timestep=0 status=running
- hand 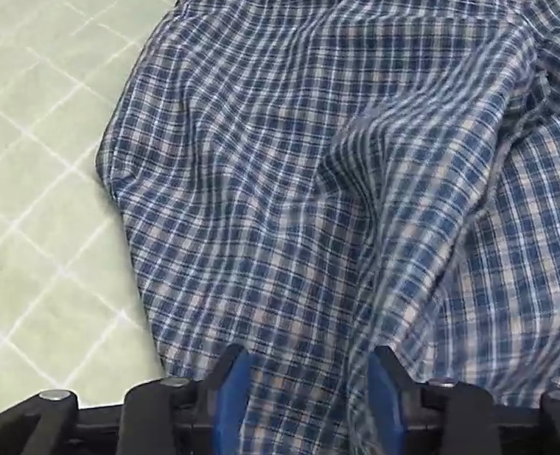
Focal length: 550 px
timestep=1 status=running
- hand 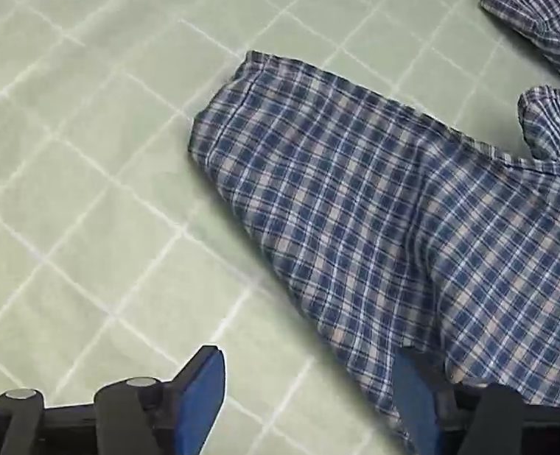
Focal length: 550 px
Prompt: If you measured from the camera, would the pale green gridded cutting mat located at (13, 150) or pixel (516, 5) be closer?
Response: Of the pale green gridded cutting mat located at (13, 150) and pixel (516, 5), the one in front from the camera's view is the pale green gridded cutting mat located at (13, 150).

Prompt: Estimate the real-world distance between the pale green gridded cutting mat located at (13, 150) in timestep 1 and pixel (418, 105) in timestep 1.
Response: The direct distance between the pale green gridded cutting mat located at (13, 150) in timestep 1 and pixel (418, 105) in timestep 1 works out to 217 millimetres.

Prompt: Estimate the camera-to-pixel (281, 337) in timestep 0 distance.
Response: Looking through the camera, pixel (281, 337) in timestep 0 is about 247 millimetres away.

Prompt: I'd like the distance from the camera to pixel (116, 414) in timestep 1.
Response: Measured from the camera, pixel (116, 414) in timestep 1 is 87 millimetres away.

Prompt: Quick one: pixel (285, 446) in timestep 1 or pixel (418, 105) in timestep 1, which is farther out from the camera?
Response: Ranking pixel (418, 105) in timestep 1 and pixel (285, 446) in timestep 1 by depth, the farther comes out as pixel (418, 105) in timestep 1.

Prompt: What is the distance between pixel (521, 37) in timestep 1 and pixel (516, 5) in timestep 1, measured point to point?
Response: The segment joining pixel (521, 37) in timestep 1 and pixel (516, 5) in timestep 1 has a length of 25 millimetres.

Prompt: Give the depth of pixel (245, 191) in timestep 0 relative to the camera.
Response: Along the camera's viewing axis, pixel (245, 191) in timestep 0 is 281 millimetres out.

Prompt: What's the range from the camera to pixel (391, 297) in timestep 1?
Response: The range from the camera to pixel (391, 297) in timestep 1 is 243 millimetres.

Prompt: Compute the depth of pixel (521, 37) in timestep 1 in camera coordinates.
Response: Pixel (521, 37) in timestep 1 appears at a camera distance of 348 millimetres.

